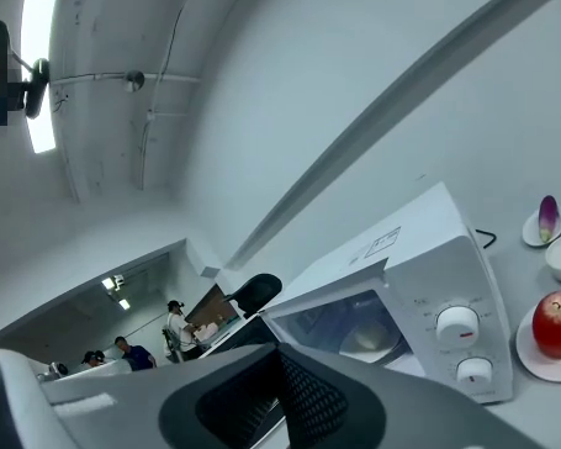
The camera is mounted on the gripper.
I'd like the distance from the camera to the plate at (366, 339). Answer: approximately 0.31 metres
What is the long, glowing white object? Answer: It is a ceiling light.
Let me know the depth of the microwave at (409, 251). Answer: approximately 0.15 metres
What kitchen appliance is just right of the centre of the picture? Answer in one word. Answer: Microwave
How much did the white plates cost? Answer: The photo can't show what the plates cost.
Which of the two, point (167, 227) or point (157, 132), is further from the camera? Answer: point (167, 227)
